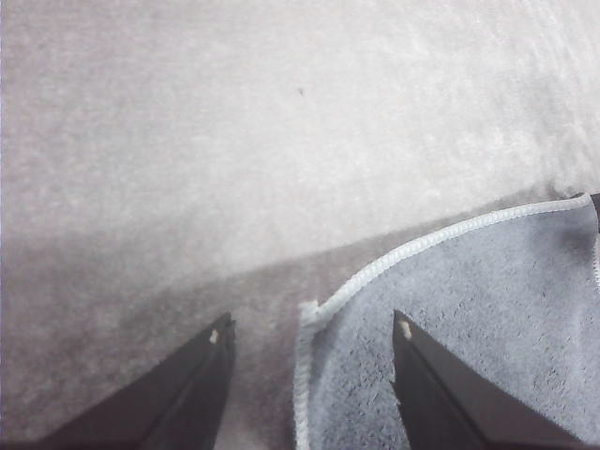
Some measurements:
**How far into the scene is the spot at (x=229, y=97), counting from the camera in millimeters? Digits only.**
149

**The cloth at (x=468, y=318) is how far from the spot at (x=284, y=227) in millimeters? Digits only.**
103

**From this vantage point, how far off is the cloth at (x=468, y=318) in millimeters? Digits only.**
197

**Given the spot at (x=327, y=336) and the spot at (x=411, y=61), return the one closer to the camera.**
spot at (x=327, y=336)

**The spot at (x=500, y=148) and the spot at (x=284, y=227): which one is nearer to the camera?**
spot at (x=284, y=227)

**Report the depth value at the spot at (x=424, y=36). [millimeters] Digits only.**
232

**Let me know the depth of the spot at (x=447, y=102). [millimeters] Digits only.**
231

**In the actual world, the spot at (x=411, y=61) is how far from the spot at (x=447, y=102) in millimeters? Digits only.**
31

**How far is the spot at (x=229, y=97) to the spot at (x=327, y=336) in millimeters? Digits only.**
89

